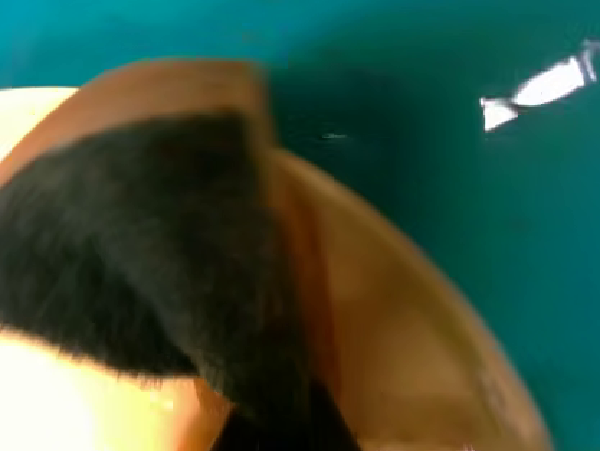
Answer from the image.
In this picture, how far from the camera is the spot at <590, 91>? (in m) about 0.084 m
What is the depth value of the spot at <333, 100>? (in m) about 0.093 m
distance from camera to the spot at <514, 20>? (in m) about 0.084 m
